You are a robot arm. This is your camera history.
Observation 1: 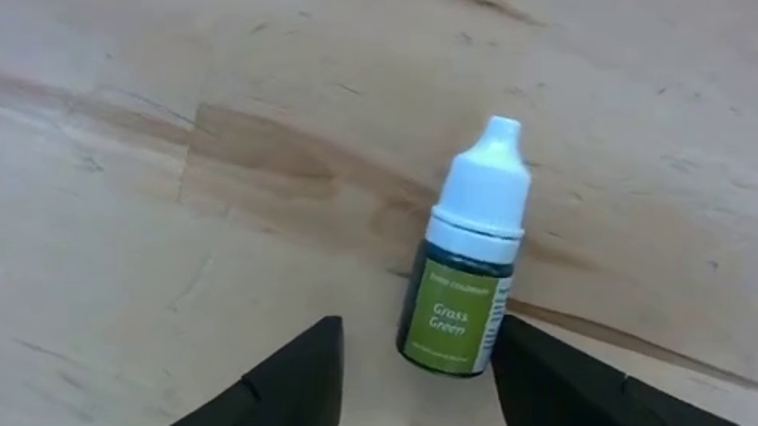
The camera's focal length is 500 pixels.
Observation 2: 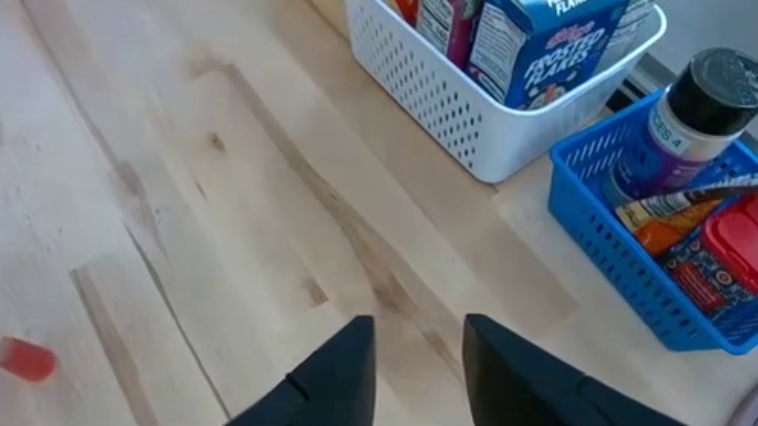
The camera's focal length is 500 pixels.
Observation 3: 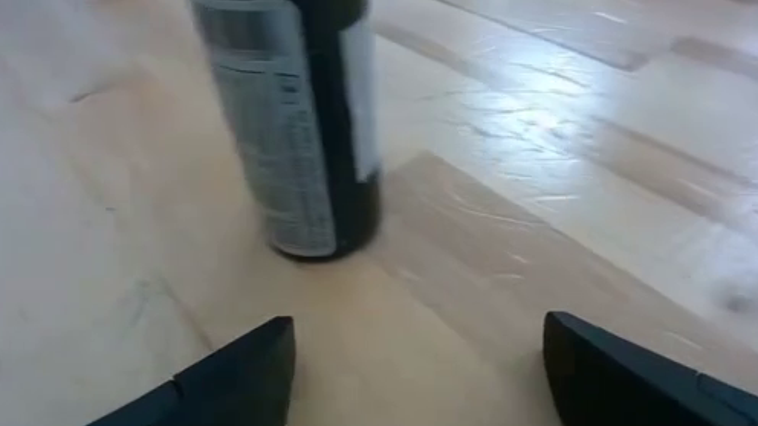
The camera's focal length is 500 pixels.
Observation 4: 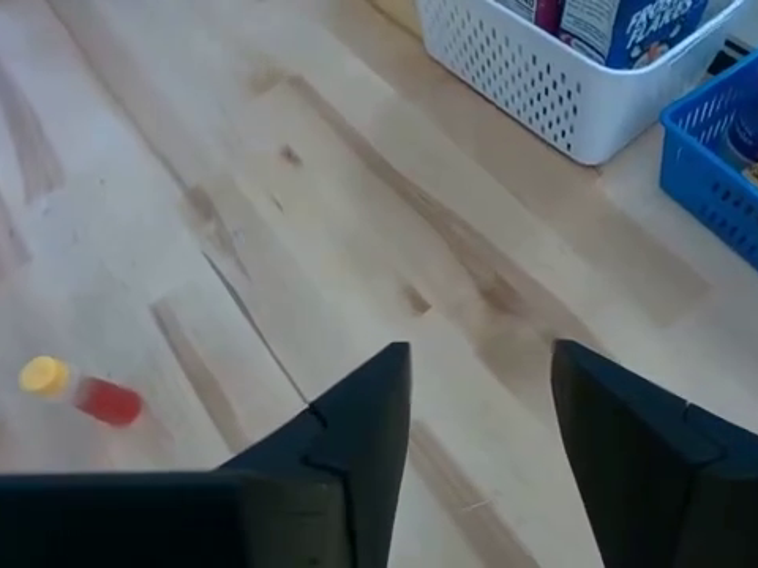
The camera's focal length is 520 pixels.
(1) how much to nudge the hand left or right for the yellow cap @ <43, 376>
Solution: left 185 mm
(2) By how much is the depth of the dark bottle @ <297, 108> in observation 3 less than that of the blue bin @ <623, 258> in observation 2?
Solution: 198 mm
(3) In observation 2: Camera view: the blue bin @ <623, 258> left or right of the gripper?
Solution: right
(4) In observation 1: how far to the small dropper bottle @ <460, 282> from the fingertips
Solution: 24 mm
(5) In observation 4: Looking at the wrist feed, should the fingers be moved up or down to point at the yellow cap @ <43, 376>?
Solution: down
